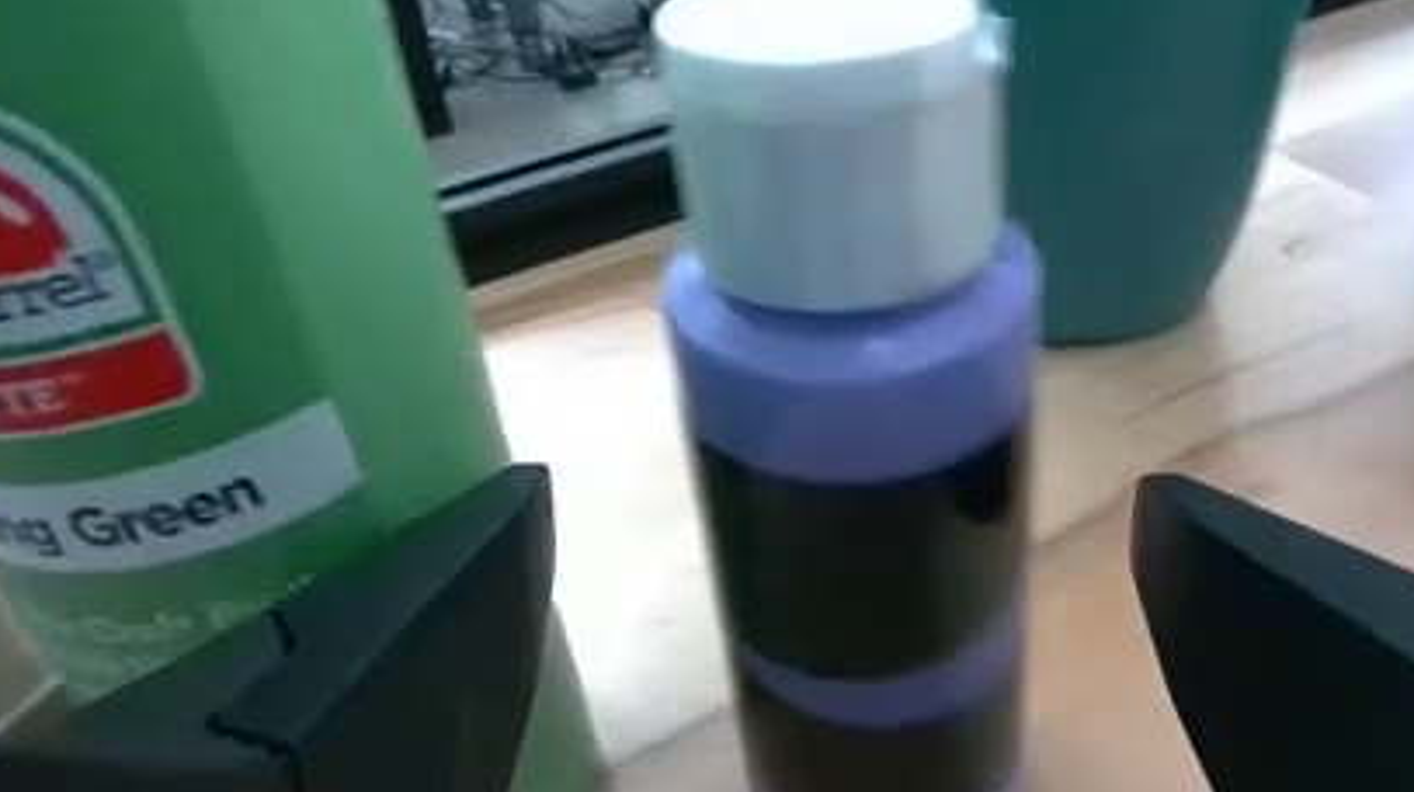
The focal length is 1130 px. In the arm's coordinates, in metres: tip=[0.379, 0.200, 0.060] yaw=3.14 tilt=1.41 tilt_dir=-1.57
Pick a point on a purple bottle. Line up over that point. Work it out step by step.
Purple bottle: pixel (845, 429)
Spot straight below the gripper: (847, 516)
Offset right in the picture ≈ -0.001 m
Offset up in the picture ≈ -0.011 m (as if seen from straight overhead; perspective puts the point's pixel above the landing spot)
Picture right, in the arm's axes = (cos(yaw), sin(yaw)) = (cos(3.14), sin(3.14)) = (-1.000, 0.002)
Picture up, in the arm's axes = (-sin(yaw), cos(yaw)) = (-0.002, -1.000)
Move = offset right × picture right + offset up × picture up = -0.001 × (-1.000, 0.002) + (-0.011) × (-0.002, -1.000) = (0.001, 0.011) m
New position = tip + move = (0.379, 0.200) + (0.001, 0.011) = (0.380, 0.211) m
Distance to move = √(0.001² + 0.011²) = 0.011 m
Lined up before the move (within 0.02 m)? 0.011 < 0.02, so yes
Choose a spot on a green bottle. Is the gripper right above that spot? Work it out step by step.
Green bottle: pixel (43, 276)
Spot straight below the gripper: (847, 516)
Offset right in the picture ≈ -0.056 m
Offset up in the picture ≈ -0.019 m (as if seen from straight overhead; perspective puts the point's pixel above the landing spot)
Picture right, in the arm's axes = (cos(yaw), sin(yaw)) = (cos(3.14), sin(3.14)) = (-1.000, 0.002)
Picture up, in the arm's axes = (-sin(yaw), cos(yaw)) = (-0.002, -1.000)
Move = offset right × picture right + offset up × picture up = -0.056 × (-1.000, 0.002) + (-0.019) × (-0.002, -1.000) = (0.056, 0.019) m
New position = tip + move = (0.379, 0.200) + (0.056, 0.019) = (0.435, 0.219) m
Distance to move = √(0.056² + 0.019²) = 0.059 m
Lined up (within 0.02 m)? 0.059 ≥ 0.02, so no
